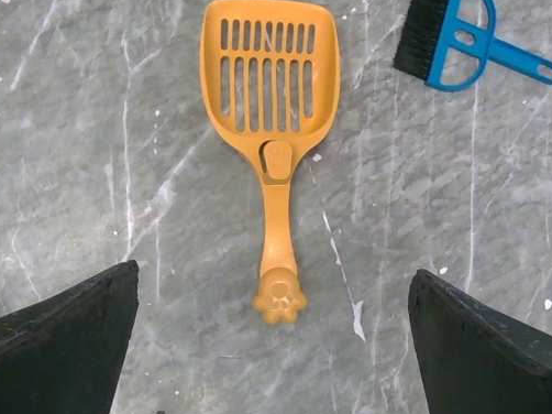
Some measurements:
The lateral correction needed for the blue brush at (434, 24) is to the right.
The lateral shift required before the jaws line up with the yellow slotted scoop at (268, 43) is 15 mm left.
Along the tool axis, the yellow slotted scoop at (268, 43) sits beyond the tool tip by 256 mm.
